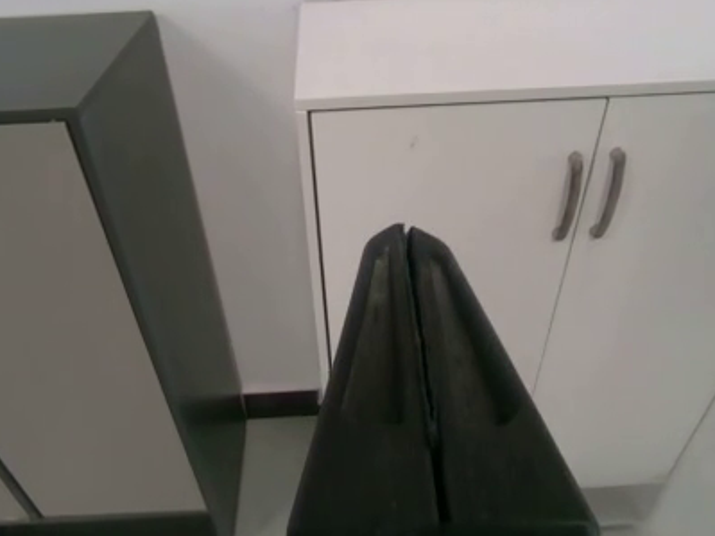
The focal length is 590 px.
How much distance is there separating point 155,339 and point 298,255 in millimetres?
356

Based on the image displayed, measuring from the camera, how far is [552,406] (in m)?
0.843

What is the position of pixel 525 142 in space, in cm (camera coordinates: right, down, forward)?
(16.1, -12.0, 57.2)

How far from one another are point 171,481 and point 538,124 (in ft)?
2.425

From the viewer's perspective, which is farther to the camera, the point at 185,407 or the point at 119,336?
the point at 185,407

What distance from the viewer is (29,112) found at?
0.525m

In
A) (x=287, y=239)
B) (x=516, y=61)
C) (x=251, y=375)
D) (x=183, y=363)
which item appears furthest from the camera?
(x=251, y=375)

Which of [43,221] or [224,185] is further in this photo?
[224,185]

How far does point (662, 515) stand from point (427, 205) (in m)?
0.876

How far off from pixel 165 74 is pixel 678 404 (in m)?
0.855

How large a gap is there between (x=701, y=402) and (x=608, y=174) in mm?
448

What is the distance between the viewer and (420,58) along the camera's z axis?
59.5cm

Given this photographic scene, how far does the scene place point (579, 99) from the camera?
1.797 ft

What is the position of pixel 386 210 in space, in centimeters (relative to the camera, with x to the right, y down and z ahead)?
(2.9, -5.8, 61.1)

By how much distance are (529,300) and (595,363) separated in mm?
162

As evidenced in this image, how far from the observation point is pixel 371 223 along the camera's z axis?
2.038 feet

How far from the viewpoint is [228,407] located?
3.671 ft

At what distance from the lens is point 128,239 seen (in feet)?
2.089

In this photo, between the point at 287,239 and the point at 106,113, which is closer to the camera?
the point at 106,113

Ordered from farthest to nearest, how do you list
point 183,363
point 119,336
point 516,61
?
point 183,363 → point 119,336 → point 516,61

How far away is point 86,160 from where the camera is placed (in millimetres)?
554

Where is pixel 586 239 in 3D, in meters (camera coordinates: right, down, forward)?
(0.251, -0.031, 0.653)

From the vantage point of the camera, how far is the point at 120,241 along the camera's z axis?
0.620 metres
